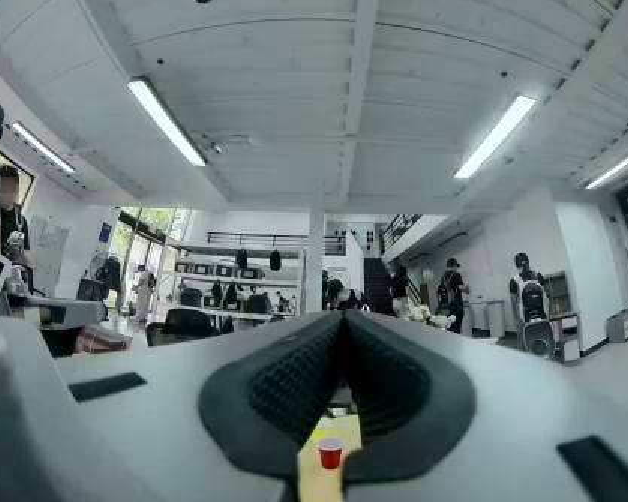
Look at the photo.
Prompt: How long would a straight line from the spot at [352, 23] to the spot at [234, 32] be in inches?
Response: Roughly 35.0 inches

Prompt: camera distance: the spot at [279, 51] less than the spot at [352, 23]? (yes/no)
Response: No

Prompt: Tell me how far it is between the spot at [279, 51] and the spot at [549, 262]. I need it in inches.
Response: Roughly 180.5 inches

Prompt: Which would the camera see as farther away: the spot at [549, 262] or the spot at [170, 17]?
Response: The spot at [549, 262]

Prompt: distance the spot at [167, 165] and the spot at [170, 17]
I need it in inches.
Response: Roughly 95.1 inches

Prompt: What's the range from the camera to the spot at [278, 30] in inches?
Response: Roughly 45.8 inches

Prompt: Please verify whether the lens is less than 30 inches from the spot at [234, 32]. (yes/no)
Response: No

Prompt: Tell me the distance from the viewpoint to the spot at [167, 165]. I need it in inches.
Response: Roughly 121.8 inches

